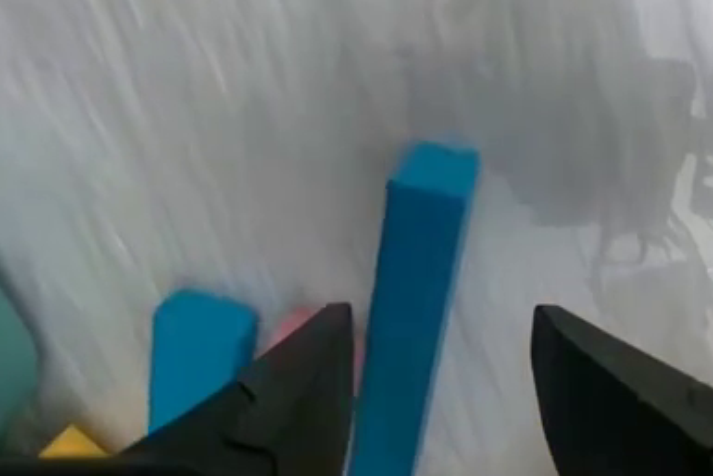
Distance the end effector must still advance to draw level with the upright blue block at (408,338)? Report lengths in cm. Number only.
1.3
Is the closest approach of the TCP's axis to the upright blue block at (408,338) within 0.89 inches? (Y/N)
Y
